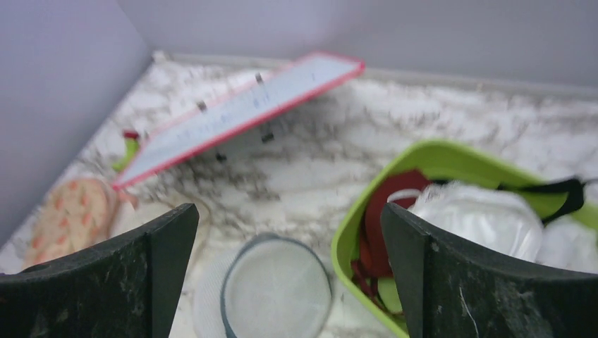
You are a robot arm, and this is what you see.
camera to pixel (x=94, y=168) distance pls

70.9 centimetres

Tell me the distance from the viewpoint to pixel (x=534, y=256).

31.3 centimetres

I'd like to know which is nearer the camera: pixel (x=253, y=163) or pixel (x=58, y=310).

pixel (x=58, y=310)

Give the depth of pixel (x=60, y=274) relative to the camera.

6.6 centimetres

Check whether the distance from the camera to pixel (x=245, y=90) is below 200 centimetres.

yes

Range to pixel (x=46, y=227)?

60.9 centimetres

